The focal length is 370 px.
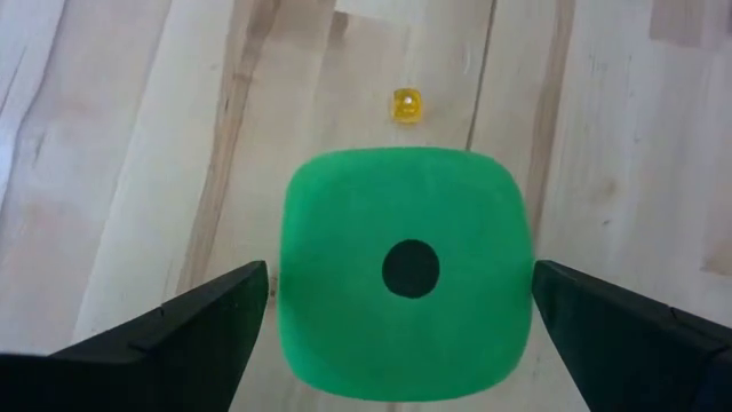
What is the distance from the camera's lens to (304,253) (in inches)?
4.37

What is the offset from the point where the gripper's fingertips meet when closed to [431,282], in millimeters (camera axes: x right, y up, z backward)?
(9, -3, -1)

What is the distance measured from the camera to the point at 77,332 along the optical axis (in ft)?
0.592

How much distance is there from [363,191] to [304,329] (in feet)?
0.146

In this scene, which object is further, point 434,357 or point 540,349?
point 540,349

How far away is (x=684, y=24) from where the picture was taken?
206 mm

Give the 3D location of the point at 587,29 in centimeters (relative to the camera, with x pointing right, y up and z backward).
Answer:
(12.2, 10.1, -20.5)

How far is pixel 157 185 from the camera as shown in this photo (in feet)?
0.621

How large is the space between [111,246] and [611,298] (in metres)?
0.211

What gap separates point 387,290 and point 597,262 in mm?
139

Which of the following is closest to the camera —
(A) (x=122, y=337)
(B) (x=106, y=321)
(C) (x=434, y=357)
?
(A) (x=122, y=337)

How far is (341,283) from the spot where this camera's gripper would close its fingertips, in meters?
0.019

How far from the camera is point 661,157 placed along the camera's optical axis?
7.77 inches

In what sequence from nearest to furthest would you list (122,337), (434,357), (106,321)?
(122,337)
(434,357)
(106,321)

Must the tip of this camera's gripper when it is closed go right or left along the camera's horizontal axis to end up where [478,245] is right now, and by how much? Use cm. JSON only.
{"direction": "right", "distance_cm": 2.3}

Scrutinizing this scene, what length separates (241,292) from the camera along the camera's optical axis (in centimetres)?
8.8

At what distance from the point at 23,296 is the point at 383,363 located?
190 millimetres

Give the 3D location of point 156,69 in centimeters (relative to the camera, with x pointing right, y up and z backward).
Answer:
(-11.4, 7.5, -19.6)

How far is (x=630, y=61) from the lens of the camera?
203 mm

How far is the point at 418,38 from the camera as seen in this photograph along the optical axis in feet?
0.663

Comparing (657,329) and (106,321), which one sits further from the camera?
(106,321)

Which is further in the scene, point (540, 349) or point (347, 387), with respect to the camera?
point (540, 349)

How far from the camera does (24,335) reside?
7.06 inches

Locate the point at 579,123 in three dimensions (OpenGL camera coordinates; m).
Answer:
(0.113, 0.046, -0.199)

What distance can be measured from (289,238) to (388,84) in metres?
0.120

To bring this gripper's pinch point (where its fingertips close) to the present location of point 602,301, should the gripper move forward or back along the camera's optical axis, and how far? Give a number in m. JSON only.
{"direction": "back", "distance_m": 0.030}

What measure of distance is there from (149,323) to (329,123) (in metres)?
0.146
